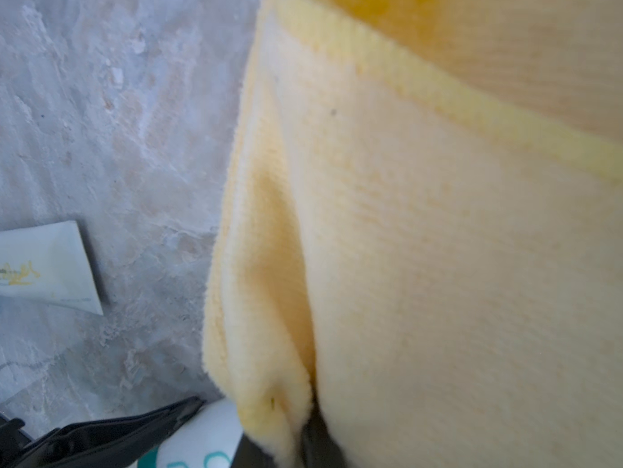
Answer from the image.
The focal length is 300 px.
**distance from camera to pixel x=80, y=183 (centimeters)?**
roughly 14.3 centimeters

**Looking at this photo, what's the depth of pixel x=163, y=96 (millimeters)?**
roughly 108 millimeters

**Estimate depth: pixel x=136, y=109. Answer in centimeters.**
roughly 11.5 centimeters

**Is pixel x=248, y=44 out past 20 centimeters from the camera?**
no

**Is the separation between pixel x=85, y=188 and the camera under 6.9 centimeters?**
no

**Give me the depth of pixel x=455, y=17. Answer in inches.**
roughly 2.5 inches

